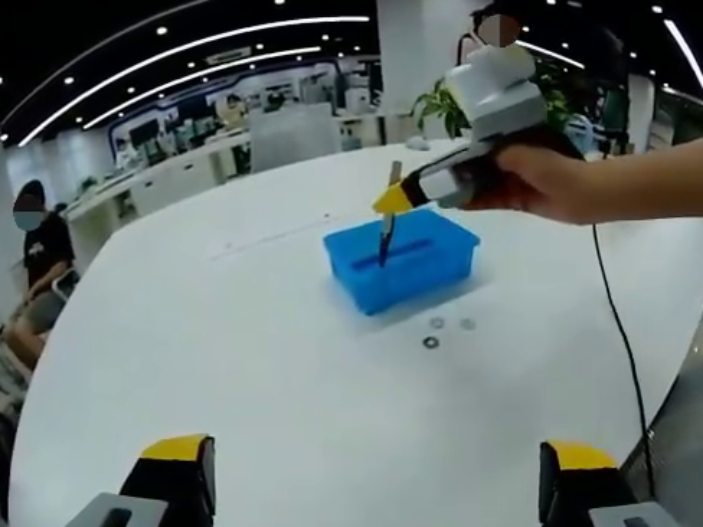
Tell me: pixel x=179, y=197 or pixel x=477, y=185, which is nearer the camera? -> Pixel x=477, y=185
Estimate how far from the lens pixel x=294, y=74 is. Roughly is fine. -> 4394 millimeters
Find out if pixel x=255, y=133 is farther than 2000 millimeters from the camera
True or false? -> False
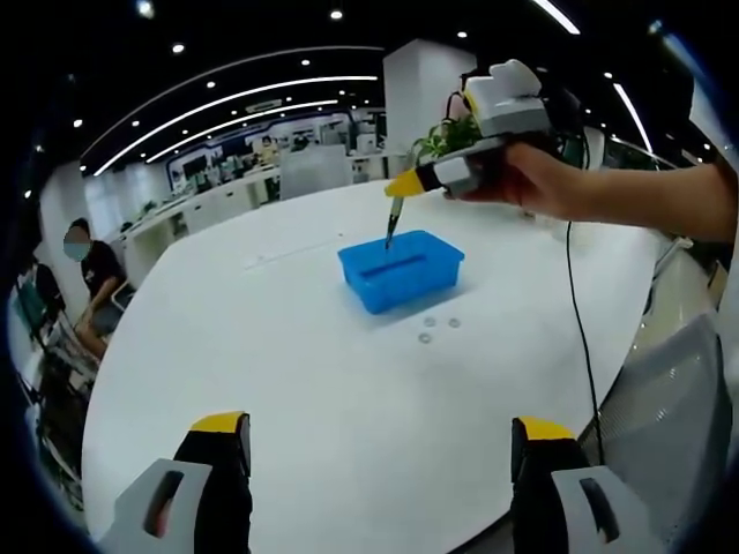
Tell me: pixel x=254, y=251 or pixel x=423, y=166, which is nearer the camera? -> Pixel x=423, y=166
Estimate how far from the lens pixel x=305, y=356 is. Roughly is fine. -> 291 millimeters
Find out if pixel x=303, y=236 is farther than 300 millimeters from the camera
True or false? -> True
